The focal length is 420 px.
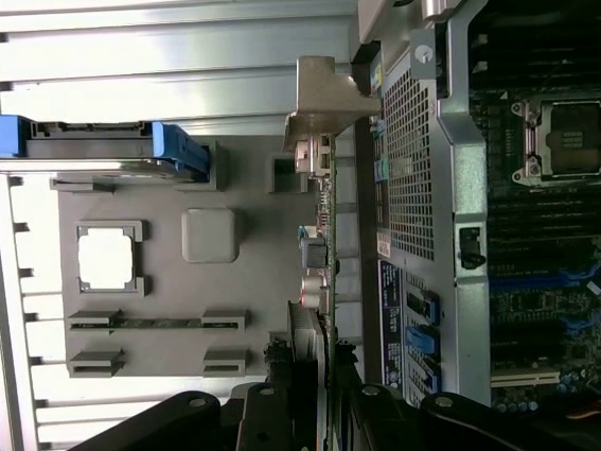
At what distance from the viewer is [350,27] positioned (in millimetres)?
350

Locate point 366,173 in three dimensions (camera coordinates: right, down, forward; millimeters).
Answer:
(54, -43, 348)

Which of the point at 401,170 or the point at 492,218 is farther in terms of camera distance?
the point at 492,218

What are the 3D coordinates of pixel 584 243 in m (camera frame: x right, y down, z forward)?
(0.240, 0.015, 0.357)

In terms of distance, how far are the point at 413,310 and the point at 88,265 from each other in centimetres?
26.6

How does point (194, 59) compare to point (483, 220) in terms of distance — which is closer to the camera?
point (483, 220)

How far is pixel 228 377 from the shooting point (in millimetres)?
339

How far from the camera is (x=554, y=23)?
34.4cm

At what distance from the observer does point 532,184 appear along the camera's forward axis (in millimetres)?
351

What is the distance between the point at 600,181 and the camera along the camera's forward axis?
353 millimetres

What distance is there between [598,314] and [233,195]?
329 millimetres

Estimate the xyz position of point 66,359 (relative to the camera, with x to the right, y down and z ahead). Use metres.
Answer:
(-0.206, 0.117, 0.353)

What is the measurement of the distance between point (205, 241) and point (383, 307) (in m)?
0.19

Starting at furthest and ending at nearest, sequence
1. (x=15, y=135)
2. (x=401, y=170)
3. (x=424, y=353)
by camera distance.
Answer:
1. (x=401, y=170)
2. (x=424, y=353)
3. (x=15, y=135)

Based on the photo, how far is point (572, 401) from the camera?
13.96 inches

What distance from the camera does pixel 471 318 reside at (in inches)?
7.93

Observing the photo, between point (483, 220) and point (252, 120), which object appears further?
point (252, 120)

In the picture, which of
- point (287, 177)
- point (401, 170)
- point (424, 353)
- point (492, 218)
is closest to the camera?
point (424, 353)

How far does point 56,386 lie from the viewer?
36.2cm

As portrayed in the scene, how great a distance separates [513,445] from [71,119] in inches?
15.14

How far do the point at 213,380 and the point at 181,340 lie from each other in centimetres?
4.8

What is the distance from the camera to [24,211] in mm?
353

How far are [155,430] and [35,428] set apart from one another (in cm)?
38.0
